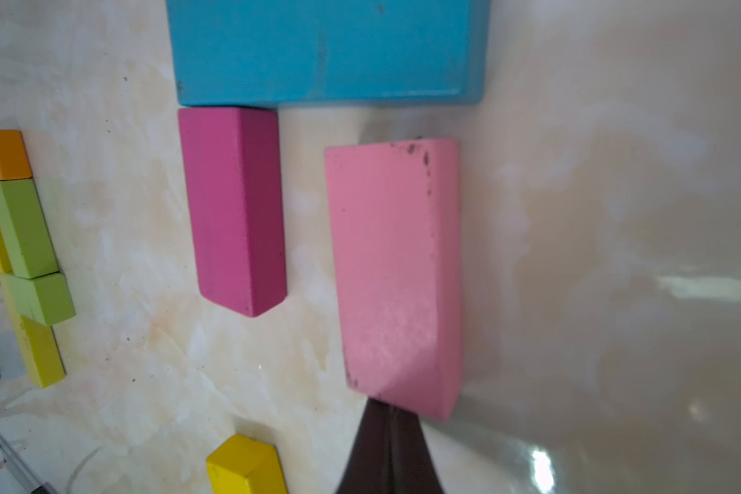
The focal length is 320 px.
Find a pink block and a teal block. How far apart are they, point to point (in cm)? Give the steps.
Pink block: pixel (231, 137), depth ≈ 8.9 cm
Teal block: pixel (318, 26), depth ≈ 6.9 cm
Difference across the image ≈ 3.4 cm
Depth difference = 8.9 − 6.9 = 2.0 cm
Total distance = √(difference across the image² + depth difference²) = √(3.4² + 2.0²) = 3.9 cm
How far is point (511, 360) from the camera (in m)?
0.078
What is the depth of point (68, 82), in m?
0.159
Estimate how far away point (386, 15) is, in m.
0.062
